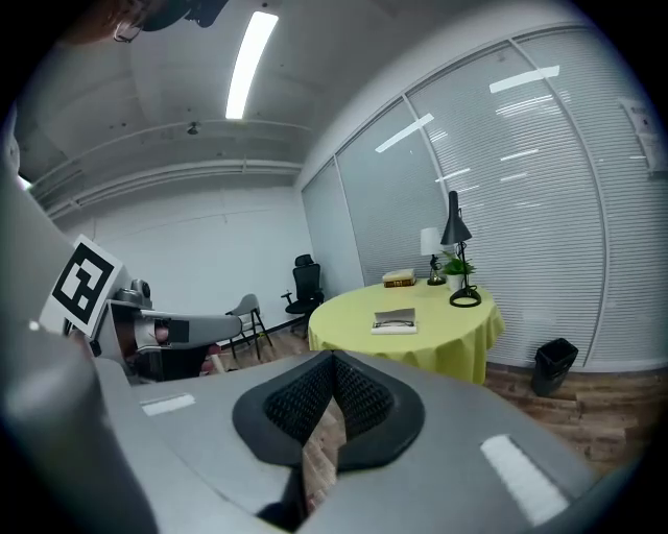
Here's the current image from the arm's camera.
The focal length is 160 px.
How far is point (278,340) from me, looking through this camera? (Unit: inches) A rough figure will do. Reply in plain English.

The depth of point (278,340) is 85 inches.

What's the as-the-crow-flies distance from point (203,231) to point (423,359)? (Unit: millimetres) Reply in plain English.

A string stretched from point (203,231) to point (423,359) would measure 3015 millimetres.

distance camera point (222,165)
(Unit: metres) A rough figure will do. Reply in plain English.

The camera is separated from point (222,165) by 1.77 metres.

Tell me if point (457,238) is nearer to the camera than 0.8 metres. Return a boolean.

True

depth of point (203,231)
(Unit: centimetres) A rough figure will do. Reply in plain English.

The z-distance from the camera to point (203,231) is 205 centimetres.

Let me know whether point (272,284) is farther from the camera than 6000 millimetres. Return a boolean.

False

